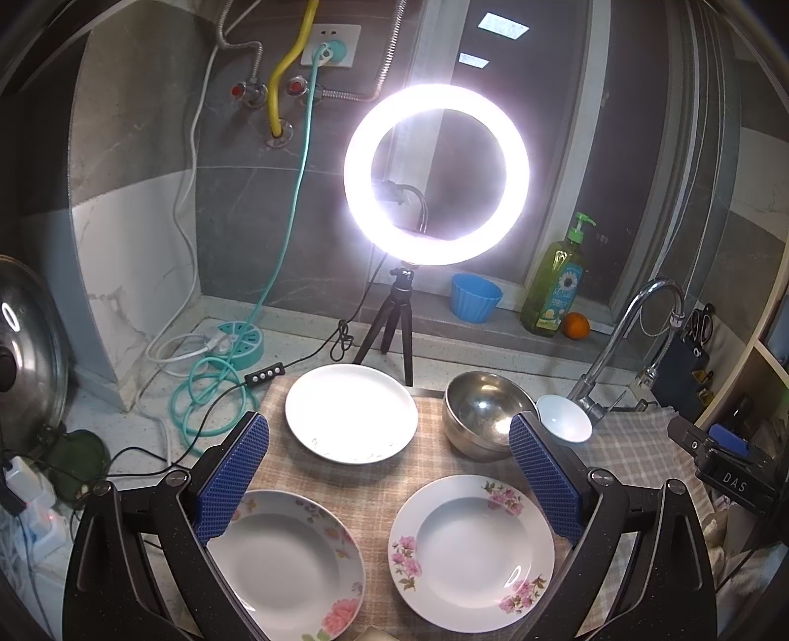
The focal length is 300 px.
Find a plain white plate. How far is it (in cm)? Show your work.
Position in the image: (351, 412)
Endpoints: (285, 405), (417, 423)
Size in the image = √((417 − 285)² + (423 − 405)²) = 133 px
Real size ≈ 17.9 cm
Depth = focal length × real size / size in the image = 300 × 17.9 / 133 = 40.4 cm
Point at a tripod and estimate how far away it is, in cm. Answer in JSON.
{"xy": [401, 285], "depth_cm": 45.6}
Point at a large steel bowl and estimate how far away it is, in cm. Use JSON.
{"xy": [486, 417], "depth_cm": 42.5}
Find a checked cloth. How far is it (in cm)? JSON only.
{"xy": [434, 464], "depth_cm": 37.2}
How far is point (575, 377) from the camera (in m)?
0.649
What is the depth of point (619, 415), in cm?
50.8
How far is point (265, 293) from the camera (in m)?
0.466
